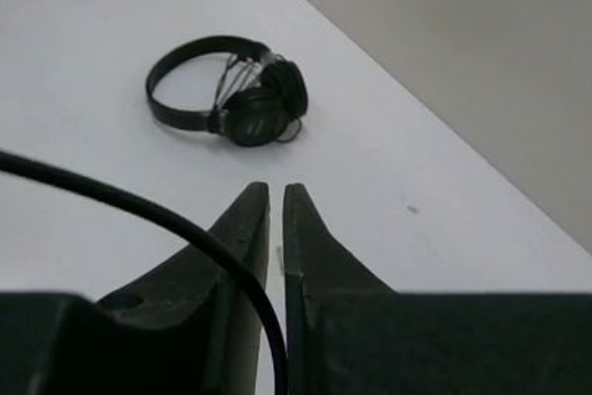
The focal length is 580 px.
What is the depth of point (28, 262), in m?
0.49
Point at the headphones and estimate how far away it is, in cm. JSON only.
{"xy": [263, 100], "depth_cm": 60.1}
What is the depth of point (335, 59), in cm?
77.7
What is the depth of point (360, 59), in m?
0.79
